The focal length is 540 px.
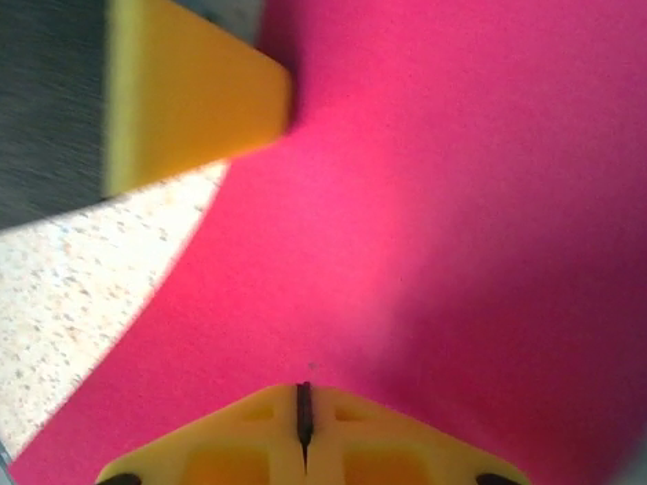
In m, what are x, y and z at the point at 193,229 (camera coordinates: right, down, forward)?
(-0.035, -0.004, 0.142)

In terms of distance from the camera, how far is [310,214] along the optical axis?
4.45 inches

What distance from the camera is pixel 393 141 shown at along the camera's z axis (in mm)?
96

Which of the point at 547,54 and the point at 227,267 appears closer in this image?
the point at 547,54

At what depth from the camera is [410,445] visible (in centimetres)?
7.2

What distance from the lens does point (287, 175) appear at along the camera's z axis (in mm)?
115

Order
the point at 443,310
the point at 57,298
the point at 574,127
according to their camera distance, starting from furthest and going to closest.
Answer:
the point at 57,298 → the point at 443,310 → the point at 574,127

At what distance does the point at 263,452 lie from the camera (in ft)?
0.232

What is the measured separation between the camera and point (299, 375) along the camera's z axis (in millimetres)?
125

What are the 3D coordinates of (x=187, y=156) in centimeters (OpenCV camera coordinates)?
(-2.3, -1.5, 9.1)

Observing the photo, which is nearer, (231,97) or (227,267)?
(231,97)

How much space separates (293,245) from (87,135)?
5.0 centimetres

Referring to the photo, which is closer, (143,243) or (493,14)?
(493,14)

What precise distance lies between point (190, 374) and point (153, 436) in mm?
39

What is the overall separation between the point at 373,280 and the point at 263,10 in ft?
0.198

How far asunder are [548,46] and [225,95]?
0.171 ft

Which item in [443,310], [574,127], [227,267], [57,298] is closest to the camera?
[574,127]

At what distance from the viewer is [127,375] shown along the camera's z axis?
0.602ft

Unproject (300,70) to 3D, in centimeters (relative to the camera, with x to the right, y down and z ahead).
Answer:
(-0.5, -3.5, 10.7)

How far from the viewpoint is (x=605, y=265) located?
78 millimetres

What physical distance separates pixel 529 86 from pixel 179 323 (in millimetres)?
114

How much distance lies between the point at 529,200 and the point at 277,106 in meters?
0.050

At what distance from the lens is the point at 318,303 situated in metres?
0.116
